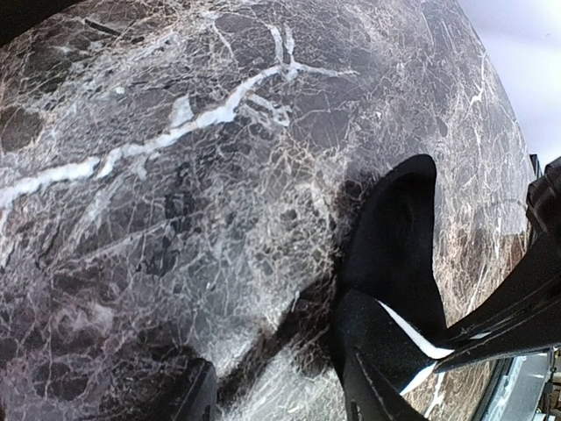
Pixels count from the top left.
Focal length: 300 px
- the spot at (314, 46) distance to camera: 13.9 centimetres.
- distance from camera to the spot at (441, 253): 17.7 centimetres.
- the spot at (172, 347) depth (from camera): 9.1 centimetres.
- camera range to the spot at (189, 22): 10.6 centimetres.
